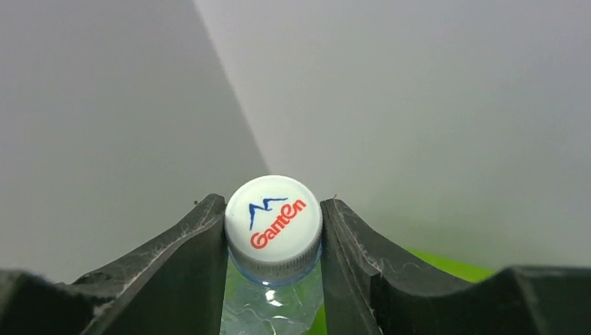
The spot at (344, 17) has a depth from the camera of 380 mm.
The range from the camera to the spot at (391, 130) is 425 mm.
The camera depth at the spot at (562, 105) is 299 mm.
The estimated distance from the spot at (344, 17) to the spot at (371, 279) is 349 mm.
From the lens, the spot at (371, 279) is about 74 mm away.
